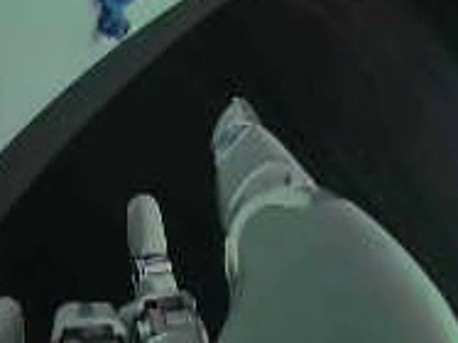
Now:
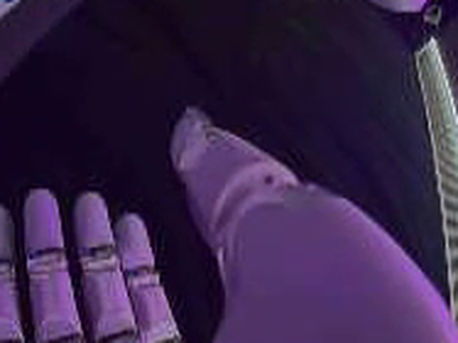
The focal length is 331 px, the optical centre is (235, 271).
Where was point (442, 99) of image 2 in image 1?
out of view
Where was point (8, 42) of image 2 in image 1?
[113, 74]
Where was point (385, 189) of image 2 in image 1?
[455, 242]
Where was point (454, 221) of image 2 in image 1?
out of view
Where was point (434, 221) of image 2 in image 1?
out of view
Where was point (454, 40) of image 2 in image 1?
out of view
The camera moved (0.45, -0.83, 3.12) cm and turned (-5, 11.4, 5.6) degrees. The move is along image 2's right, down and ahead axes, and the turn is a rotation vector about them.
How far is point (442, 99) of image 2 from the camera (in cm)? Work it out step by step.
Same point in image 1: out of view, so can't triangulate
Depth ≈ 204.0 cm
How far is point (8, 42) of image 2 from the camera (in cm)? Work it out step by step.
Same point in image 1: (113, 74)
Lens distortion: too large to triangulate
Depth ≈ 23.6 cm
